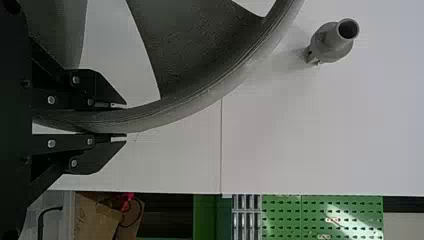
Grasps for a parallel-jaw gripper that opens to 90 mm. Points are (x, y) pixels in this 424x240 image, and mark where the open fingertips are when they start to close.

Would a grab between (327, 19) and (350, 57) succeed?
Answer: Yes

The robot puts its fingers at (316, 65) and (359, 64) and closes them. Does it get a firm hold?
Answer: No

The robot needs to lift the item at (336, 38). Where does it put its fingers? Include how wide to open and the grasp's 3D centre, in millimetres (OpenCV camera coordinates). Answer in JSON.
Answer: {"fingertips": [[321, 23], [351, 58]], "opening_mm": 81, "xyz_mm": [214, -140, 369]}

